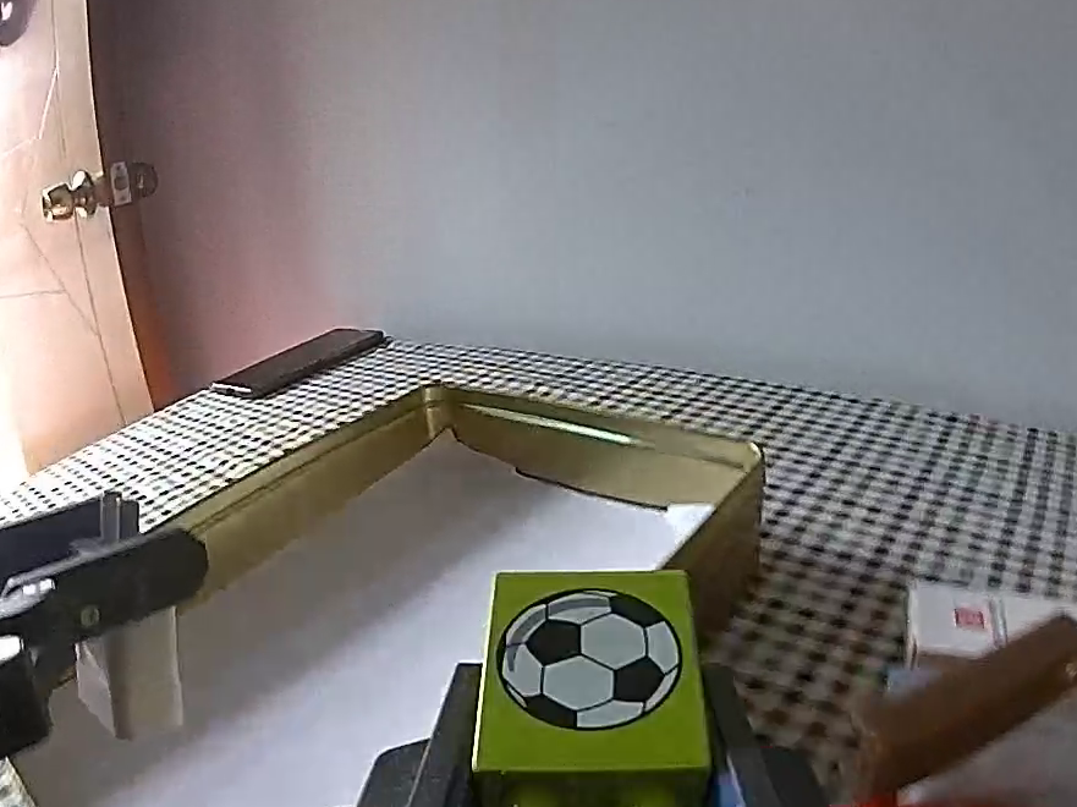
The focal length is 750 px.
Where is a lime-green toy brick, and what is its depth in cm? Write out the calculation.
Position in the image: (593, 751)
Edge pixels: (477, 725), (705, 725)
Span in the image = 705 - 477 = 228 px
True span ≈ 3.0 cm
Distance = focal length × true span / span in the image = 750 × 3.0 / 228 = 9.9 cm
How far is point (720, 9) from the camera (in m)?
0.433
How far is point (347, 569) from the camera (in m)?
0.321
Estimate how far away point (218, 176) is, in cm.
78.4
